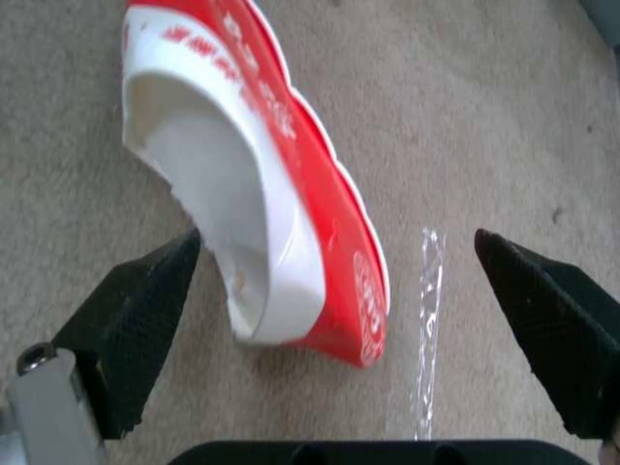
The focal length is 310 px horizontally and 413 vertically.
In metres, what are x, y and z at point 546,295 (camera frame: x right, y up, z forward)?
(0.065, -0.013, 0.086)

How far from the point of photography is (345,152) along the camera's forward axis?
0.206 metres

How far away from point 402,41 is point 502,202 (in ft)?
0.445

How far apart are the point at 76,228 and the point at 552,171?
1.294 ft

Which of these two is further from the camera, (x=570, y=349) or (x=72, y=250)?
(x=72, y=250)

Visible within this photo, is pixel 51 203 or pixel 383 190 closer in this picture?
pixel 51 203

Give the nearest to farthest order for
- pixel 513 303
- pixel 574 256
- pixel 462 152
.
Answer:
1. pixel 513 303
2. pixel 462 152
3. pixel 574 256

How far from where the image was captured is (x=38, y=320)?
12.3 centimetres

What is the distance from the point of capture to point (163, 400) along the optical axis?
14.0 centimetres

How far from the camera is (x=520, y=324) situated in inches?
3.81

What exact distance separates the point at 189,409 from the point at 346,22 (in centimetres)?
20.5

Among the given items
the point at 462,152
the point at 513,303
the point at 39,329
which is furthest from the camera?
the point at 462,152

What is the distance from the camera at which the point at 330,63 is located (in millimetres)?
210

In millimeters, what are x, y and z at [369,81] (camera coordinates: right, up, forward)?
(42, 81, 224)

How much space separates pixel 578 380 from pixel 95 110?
19.1cm

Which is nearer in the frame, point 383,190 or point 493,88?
point 383,190

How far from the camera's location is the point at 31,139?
13.2cm

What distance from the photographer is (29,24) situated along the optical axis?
0.138 metres

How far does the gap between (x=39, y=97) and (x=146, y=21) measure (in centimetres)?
8.1

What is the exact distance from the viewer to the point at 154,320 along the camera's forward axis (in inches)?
3.38

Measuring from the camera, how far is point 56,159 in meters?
0.135

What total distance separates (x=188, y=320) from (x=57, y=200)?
0.067 metres

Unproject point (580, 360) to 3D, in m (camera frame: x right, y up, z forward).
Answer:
(0.066, -0.023, 0.076)
